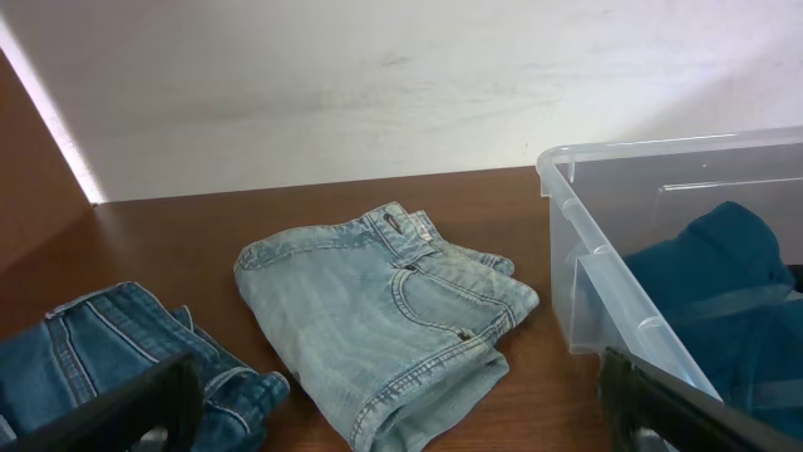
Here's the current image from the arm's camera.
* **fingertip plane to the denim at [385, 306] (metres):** 0.204
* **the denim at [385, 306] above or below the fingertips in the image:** above
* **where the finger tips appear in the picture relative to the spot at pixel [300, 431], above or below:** above
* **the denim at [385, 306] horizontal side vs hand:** left
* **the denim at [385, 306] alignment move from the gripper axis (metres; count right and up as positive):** (-0.014, -0.136)
